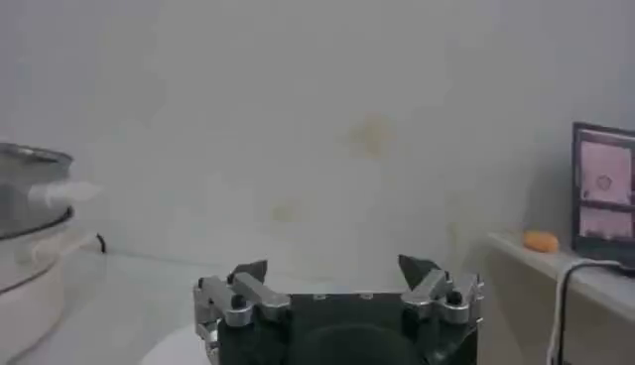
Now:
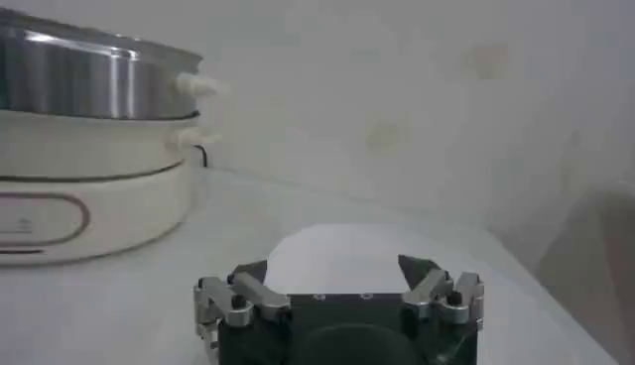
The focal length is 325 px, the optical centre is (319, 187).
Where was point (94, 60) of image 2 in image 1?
out of view
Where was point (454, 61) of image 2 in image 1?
[342, 139]
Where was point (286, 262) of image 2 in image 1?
out of view
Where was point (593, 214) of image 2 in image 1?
[481, 265]
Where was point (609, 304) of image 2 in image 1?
[509, 345]
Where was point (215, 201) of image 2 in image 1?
[103, 297]
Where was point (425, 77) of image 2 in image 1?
[317, 154]
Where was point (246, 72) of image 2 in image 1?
[144, 156]
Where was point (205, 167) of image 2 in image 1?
[103, 252]
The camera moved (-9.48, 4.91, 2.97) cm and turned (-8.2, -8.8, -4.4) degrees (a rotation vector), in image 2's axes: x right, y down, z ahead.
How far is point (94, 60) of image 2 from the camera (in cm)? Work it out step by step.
Match in image 1: out of view, so can't triangulate
Depth: about 28.1 cm
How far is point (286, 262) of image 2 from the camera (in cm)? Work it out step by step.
Match in image 1: out of view, so can't triangulate
Depth: about 36.3 cm
